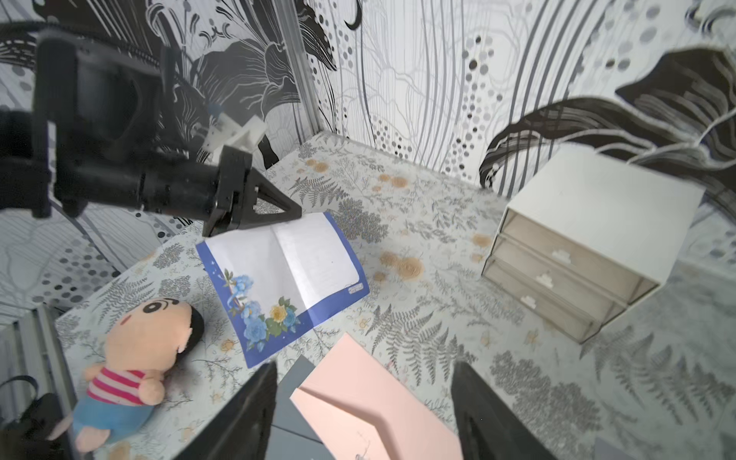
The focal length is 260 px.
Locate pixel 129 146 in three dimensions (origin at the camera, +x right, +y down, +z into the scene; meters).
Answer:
(-0.192, -0.064, 0.210)

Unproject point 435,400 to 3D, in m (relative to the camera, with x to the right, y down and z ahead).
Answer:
(0.092, 0.205, 0.333)

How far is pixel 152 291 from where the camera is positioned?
49.7 centimetres

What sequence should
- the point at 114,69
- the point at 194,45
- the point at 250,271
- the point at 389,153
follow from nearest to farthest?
1. the point at 114,69
2. the point at 250,271
3. the point at 194,45
4. the point at 389,153

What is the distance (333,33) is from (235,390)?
0.691 meters

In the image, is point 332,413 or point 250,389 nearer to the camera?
point 250,389

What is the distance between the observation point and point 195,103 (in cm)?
57.2

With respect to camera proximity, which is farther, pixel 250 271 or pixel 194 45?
pixel 194 45

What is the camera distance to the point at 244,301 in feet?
0.858

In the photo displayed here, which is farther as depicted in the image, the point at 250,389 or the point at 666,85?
the point at 666,85

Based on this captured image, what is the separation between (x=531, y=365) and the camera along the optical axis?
0.342m

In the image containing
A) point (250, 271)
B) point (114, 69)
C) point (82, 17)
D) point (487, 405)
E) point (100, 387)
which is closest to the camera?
point (487, 405)

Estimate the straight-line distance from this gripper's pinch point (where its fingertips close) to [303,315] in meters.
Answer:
0.192

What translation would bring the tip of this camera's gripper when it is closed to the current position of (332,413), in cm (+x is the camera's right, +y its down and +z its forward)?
(-4.1, 17.0, 23.8)

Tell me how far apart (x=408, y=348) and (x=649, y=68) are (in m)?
0.466

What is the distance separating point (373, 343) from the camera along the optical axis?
0.386m

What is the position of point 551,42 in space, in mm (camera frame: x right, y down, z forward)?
(272, -254, 374)

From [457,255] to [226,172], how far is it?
37.9cm

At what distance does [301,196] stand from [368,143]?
0.259m

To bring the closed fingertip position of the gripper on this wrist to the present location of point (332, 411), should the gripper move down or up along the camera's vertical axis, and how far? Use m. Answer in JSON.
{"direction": "down", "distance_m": 0.170}

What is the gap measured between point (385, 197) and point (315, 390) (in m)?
0.371

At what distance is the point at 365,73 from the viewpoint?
61.2 cm

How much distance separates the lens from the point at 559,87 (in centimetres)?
39.8

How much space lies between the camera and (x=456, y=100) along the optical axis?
512 mm

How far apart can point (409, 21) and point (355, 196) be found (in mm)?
330

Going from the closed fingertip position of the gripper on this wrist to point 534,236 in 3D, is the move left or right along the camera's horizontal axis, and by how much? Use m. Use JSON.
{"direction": "right", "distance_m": 0.210}

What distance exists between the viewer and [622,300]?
27.9 cm
